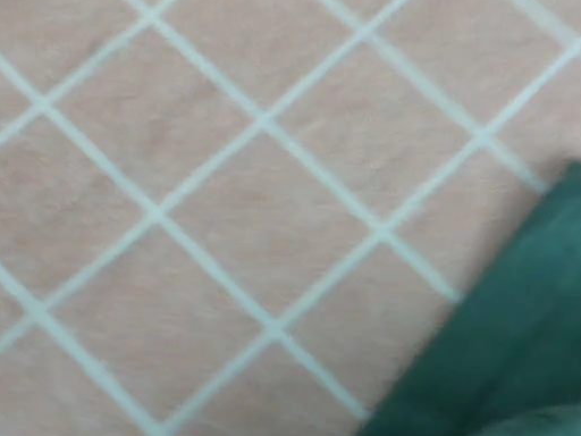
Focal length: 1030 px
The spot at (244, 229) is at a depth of 28.5 cm.
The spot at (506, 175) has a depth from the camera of 28.2 cm.
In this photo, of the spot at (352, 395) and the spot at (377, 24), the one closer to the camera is the spot at (352, 395).
